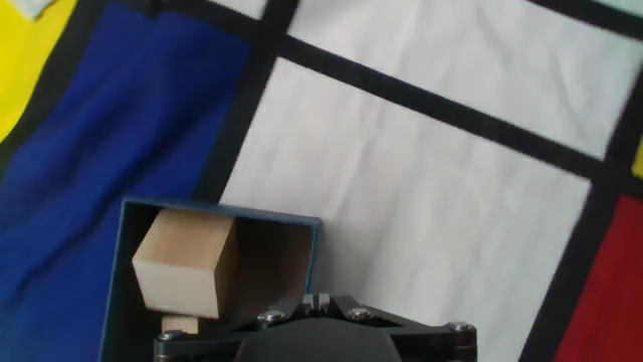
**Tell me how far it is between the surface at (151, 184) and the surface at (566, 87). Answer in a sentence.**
They're about 37.0 cm apart.

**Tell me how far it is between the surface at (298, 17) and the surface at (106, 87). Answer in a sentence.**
They're about 18.2 cm apart.

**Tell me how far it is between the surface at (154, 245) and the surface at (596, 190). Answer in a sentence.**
They're about 35.3 cm apart.

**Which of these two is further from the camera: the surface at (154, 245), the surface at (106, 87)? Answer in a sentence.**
That would be the surface at (106, 87).

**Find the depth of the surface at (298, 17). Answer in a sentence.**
I'd estimate 40.3 cm.

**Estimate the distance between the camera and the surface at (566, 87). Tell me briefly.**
38.4 cm, roughly.

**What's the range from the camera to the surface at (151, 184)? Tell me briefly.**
Approximately 41.1 cm.

